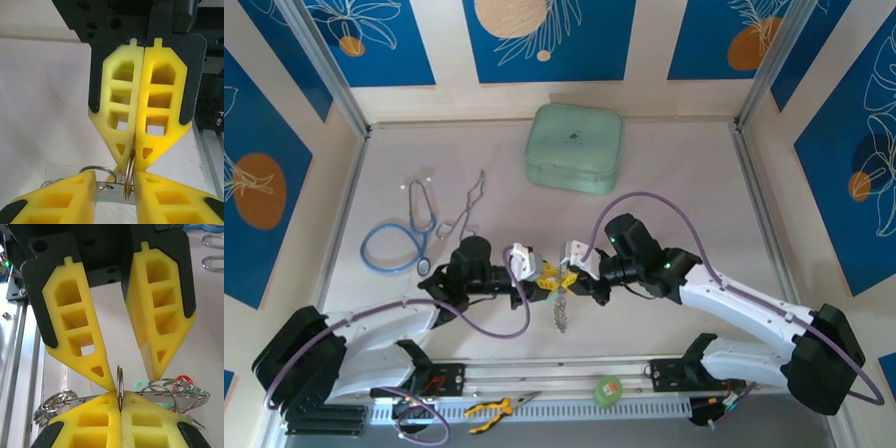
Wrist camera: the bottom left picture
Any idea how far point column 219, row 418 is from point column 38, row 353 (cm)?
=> roughly 26.2 cm
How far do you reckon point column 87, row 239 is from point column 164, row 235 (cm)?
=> roughly 3.9 cm
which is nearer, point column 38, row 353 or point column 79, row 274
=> point column 79, row 274
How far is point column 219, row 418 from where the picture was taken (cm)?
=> roughly 21.4 cm
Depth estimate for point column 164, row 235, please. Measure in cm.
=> roughly 8.2 cm
